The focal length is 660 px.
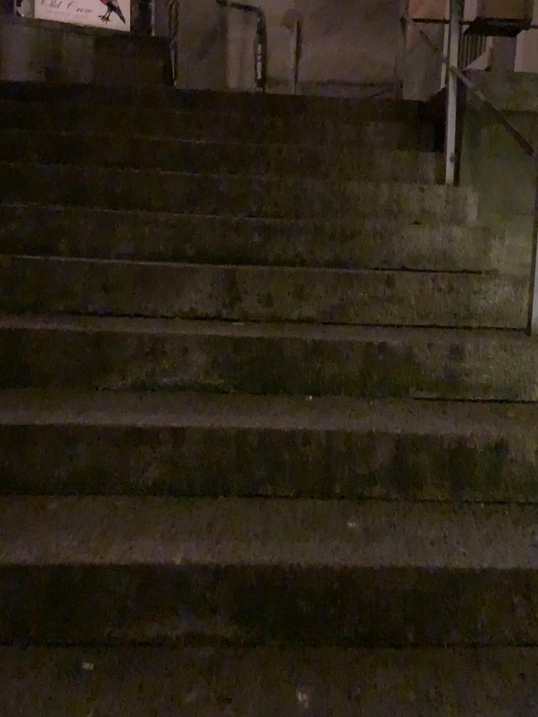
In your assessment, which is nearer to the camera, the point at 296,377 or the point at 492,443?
the point at 492,443

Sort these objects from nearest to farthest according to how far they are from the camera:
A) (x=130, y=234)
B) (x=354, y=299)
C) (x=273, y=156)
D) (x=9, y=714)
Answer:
(x=9, y=714) < (x=354, y=299) < (x=130, y=234) < (x=273, y=156)

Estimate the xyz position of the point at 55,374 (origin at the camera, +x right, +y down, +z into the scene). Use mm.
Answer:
(-554, 42, 1717)

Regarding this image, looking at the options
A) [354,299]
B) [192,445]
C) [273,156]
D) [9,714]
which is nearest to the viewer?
[9,714]

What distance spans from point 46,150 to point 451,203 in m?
1.73

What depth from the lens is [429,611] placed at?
121cm

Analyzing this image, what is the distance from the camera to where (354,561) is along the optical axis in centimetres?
121

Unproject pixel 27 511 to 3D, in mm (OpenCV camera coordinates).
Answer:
(-496, 315, 1353)

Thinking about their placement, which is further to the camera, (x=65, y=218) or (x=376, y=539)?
(x=65, y=218)

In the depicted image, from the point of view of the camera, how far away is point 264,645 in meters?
1.19

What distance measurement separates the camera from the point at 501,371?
70.9 inches

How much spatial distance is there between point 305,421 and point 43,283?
3.24ft

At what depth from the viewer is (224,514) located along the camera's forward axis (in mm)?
1389

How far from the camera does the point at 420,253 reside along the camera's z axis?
233 centimetres

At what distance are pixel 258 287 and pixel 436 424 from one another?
764 millimetres

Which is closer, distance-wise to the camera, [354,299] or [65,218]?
[354,299]

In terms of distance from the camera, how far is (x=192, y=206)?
8.22ft

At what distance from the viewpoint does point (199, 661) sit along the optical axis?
3.75 feet

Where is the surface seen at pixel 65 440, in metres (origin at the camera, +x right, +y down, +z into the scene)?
(-0.45, 0.18, 1.44)

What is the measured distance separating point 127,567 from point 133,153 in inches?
85.6

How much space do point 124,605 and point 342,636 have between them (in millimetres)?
400

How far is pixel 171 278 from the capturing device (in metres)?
2.10

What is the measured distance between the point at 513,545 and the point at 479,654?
9.1 inches
